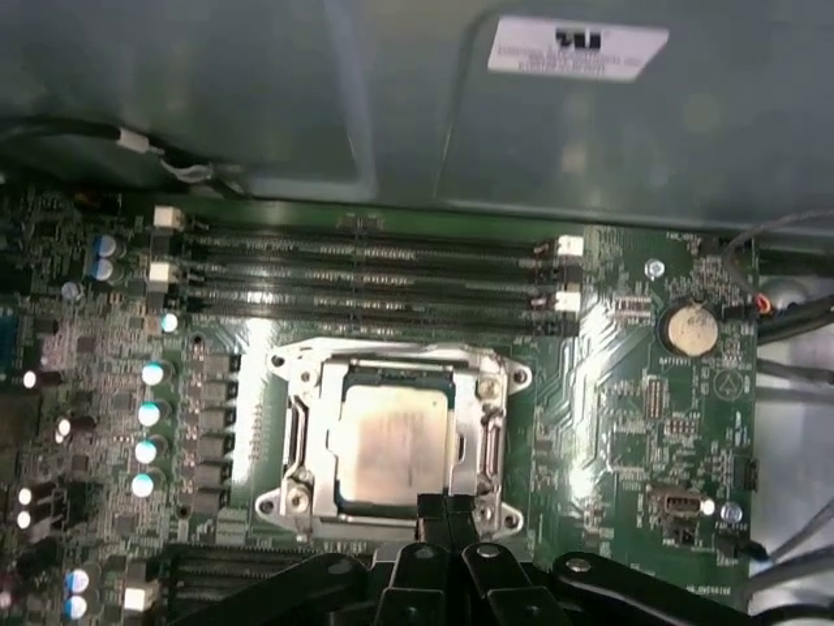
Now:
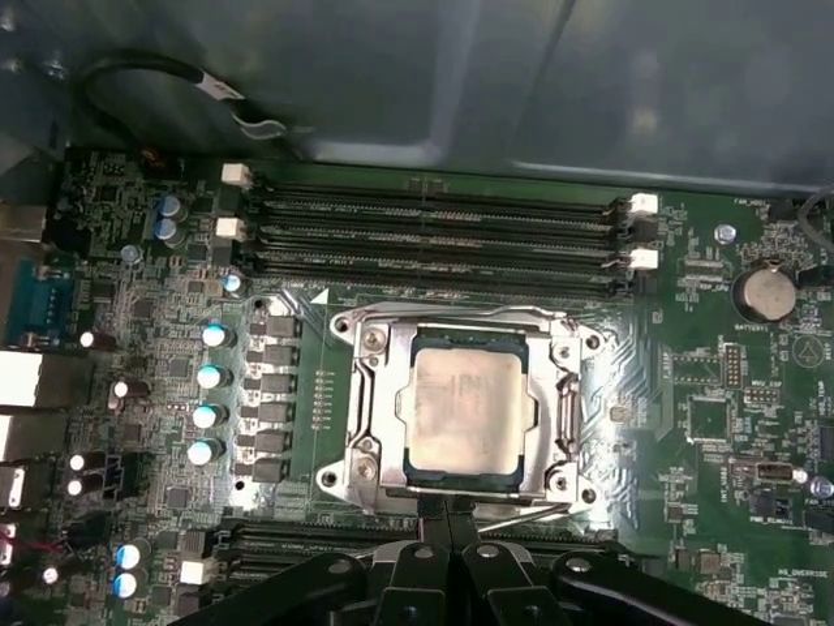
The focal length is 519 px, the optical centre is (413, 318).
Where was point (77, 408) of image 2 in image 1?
[26, 440]
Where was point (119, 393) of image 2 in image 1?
[62, 431]
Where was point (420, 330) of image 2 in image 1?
[352, 367]
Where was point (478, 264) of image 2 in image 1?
[411, 300]
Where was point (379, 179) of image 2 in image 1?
[315, 214]
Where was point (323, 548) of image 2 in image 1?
[262, 572]
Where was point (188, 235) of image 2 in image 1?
[127, 271]
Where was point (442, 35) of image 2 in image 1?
[343, 112]
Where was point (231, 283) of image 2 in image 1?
[168, 324]
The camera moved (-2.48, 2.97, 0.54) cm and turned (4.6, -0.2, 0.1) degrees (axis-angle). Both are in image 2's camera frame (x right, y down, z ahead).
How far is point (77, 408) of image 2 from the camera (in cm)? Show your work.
In image 1: (26, 440)
Lens distortion: small
Without the rotation = (26, 440) rotated by (-4.6, 0.2, -0.1) degrees = (20, 485)
Shift in y = 485 - 408 = 77 px
Pixels from centre = 485 - 318 = 167 px
Depth = (focal length * move down - pixels from centre * move ahead) / shift = (519 * 2.97 - 167 * 0.54) / 77 = (1541.43 - 90.18) / 77 = 1451.25 / 77 = 18.8 cm
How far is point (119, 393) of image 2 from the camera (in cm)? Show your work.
In image 1: (62, 431)
Lens distortion: small
Without the rotation = (62, 431) rotated by (-4.6, 0.2, -0.1) degrees = (57, 476)
Shift in y = 476 - 393 = 83 px
Pixels from centre = 476 - 318 = 158 px
Depth = (focal length * move down - pixels from centre * move ahead) / shift = (519 * 2.97 - 158 * 0.54) / 83 = (1541.43 - 85.32) / 83 = 1456.11 / 83 = 17.5 cm
